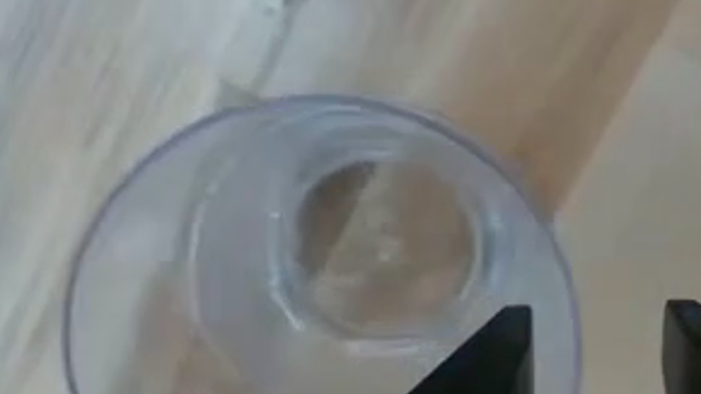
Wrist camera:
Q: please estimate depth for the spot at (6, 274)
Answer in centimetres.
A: about 20.8 cm
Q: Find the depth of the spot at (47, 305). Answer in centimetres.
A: about 20.8 cm
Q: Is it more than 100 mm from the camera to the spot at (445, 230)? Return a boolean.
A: true
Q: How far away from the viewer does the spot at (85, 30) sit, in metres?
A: about 0.197 m
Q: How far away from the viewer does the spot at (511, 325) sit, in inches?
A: about 3.7 in
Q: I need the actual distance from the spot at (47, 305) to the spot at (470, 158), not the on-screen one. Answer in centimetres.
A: about 10.8 cm
